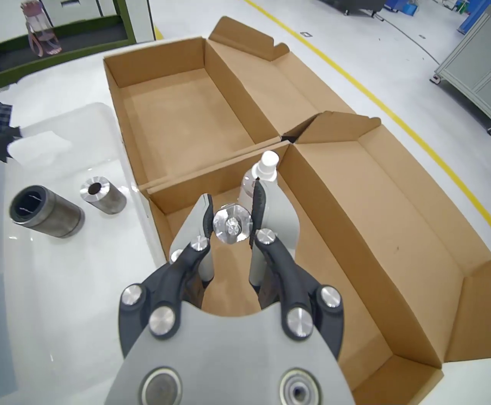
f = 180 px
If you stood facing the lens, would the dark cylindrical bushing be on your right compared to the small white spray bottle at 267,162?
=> yes
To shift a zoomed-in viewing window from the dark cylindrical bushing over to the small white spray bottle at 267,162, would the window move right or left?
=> right
